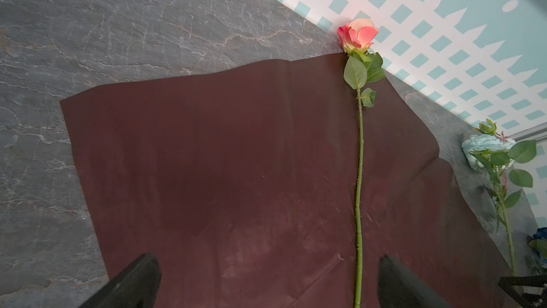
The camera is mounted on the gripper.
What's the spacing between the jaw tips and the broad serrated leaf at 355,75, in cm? 39.7
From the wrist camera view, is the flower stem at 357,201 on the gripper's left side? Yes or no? No
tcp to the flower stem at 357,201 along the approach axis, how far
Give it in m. 0.188
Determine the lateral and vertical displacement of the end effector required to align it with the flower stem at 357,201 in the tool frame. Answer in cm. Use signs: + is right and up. [13.3, -13.1]
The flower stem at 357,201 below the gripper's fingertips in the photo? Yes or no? No
